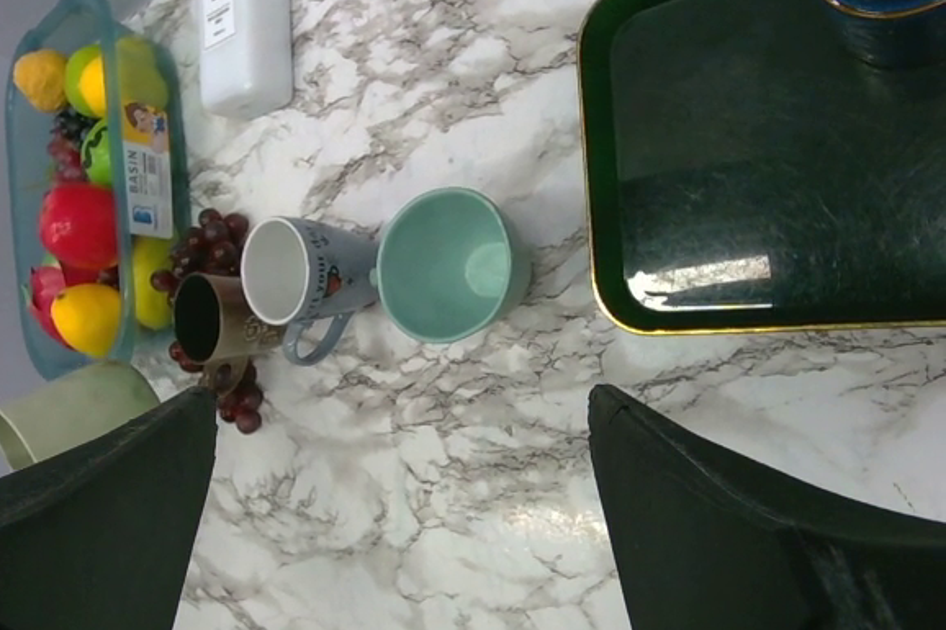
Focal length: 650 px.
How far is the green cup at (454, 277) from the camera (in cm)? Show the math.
Physical size ≈ 8.3 cm
Endpoints: (408, 205), (485, 325)
Size in pixels = √((485 - 408)² + (325 - 205)²) = 143 px
Depth = focal length × physical size / size in pixels = 650 × 8.3 / 143 = 37.7 cm
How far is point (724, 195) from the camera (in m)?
0.318
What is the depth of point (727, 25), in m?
0.314
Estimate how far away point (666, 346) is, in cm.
34.2
